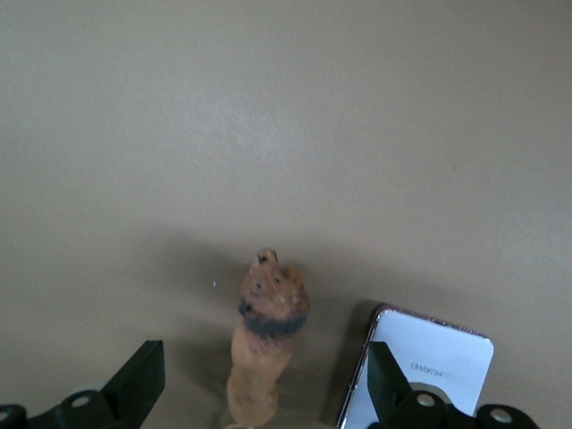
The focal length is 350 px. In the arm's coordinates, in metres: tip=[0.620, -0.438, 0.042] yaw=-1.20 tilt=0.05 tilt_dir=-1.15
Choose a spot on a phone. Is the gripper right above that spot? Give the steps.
Phone: at (438, 353)
Where the gripper would land: (267, 341)
Gap right in the picture: about 0.105 m
Gap up in the picture: about -0.028 m
Picture right, in the arm's axes = (cos(yaw), sin(yaw)) = (cos(-1.20), sin(-1.20)) = (0.362, -0.932)
Picture up, in the arm's axes = (-sin(yaw), cos(yaw)) = (0.932, 0.362)
Move = gap right * picture right + gap up * picture up = 0.105 * (0.362, -0.932) + (-0.028) * (0.932, 0.362) = (0.012, -0.108) m
Goal = tip + move = (0.620, -0.438) + (0.012, -0.108) = (0.632, -0.546) m
Length of the move = sqrt(0.012^2 + (-0.108)^2) = 0.109 m
Lined up (within 0.02 m)? 0.109 >= 0.02, so no
